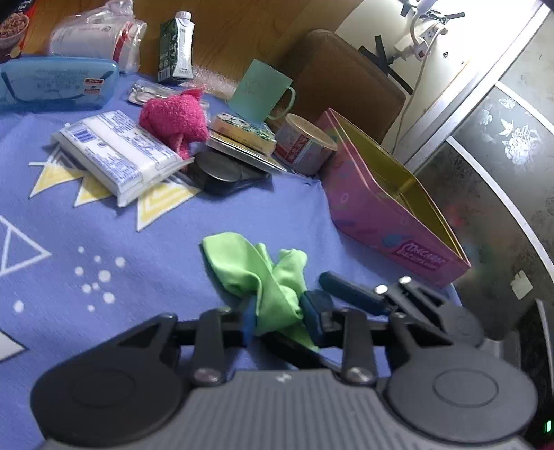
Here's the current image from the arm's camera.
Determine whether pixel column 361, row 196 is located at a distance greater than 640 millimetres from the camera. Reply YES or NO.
NO
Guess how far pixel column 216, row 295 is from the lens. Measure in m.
0.144 metres
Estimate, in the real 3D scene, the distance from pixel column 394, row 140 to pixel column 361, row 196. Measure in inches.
21.5 inches
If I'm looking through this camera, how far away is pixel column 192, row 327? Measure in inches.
3.4 inches
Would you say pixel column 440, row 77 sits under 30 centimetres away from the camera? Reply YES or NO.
NO
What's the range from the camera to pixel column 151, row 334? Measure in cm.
7.8 centimetres
